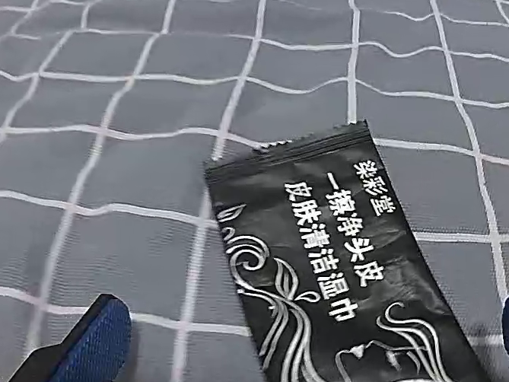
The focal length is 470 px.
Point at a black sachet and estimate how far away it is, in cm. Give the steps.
Pixel: (350, 320)
Edge pixels: (251, 341), (437, 284)
Size in pixels = sqrt((437 - 251)^2 + (341 - 284)^2) = 195 px
Real size: about 5.6 cm
Distance = focal length * real size / size in pixels = 470 * 5.6 / 195 = 13.5 cm
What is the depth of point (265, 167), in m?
0.16
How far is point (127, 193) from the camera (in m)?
0.15
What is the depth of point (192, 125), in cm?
17.7
